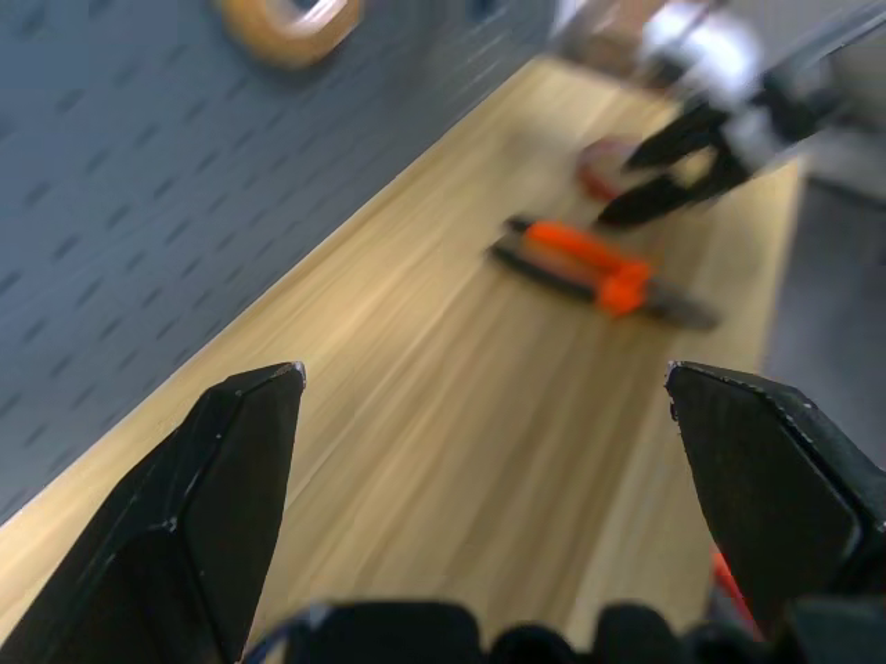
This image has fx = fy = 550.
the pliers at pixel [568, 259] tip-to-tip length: 16 centimetres
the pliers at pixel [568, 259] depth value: 39 centimetres
